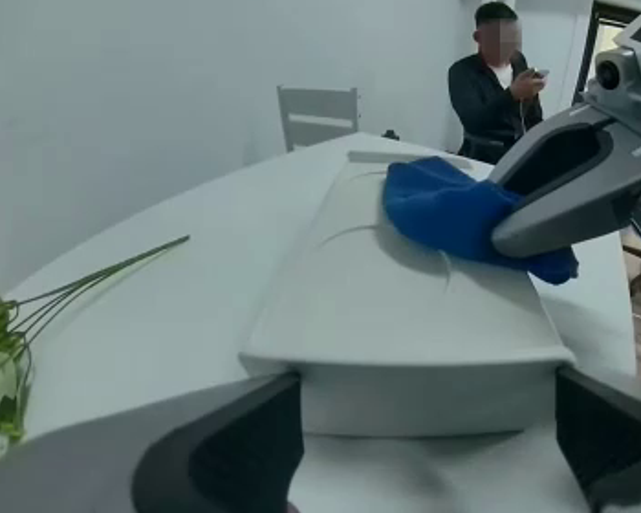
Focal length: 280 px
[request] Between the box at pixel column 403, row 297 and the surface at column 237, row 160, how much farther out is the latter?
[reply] About 111.7 centimetres.
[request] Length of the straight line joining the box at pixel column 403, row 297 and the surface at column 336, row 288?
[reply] 3.4 centimetres or so.
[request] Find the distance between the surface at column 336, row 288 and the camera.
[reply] That's 14.1 centimetres.
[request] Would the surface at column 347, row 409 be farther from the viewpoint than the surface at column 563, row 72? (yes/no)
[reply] No
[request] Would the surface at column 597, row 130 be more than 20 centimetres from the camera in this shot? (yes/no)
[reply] No
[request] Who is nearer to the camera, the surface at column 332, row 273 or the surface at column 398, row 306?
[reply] The surface at column 398, row 306, I think.
